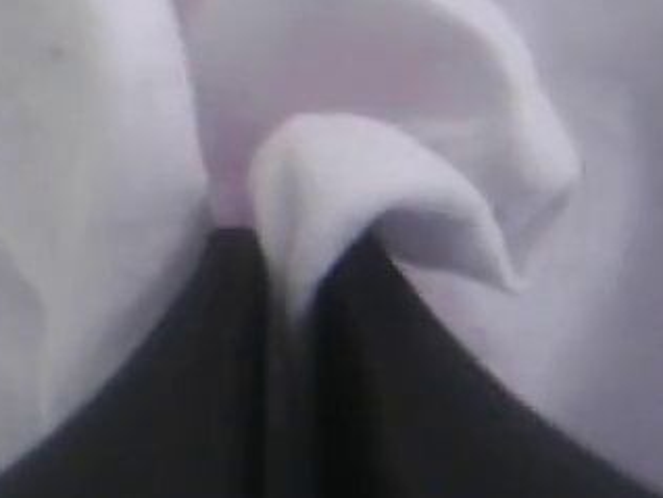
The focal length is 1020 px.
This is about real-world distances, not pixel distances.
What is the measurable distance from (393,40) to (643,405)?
80mm

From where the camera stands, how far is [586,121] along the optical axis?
0.176 metres

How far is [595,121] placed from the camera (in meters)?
0.176

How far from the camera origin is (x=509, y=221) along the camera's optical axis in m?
0.170

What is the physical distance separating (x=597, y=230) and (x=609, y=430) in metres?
0.036

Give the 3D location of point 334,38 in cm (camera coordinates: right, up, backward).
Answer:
(0.1, 3.3, -16.1)

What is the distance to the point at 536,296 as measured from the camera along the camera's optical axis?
184mm

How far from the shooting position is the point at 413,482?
0.074m

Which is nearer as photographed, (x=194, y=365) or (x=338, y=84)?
(x=194, y=365)

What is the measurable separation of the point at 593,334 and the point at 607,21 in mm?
55

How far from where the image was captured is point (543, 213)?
0.173 metres

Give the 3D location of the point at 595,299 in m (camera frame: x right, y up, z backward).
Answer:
(0.046, -0.008, -0.186)

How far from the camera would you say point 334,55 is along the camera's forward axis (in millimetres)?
162

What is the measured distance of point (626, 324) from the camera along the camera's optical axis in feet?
0.614

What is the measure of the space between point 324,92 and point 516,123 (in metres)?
0.031

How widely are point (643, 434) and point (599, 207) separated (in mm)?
41

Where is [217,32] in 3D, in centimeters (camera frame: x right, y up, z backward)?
(-1.8, 3.5, -16.1)

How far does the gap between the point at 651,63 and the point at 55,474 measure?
0.429 feet

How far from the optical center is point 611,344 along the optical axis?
0.188 m
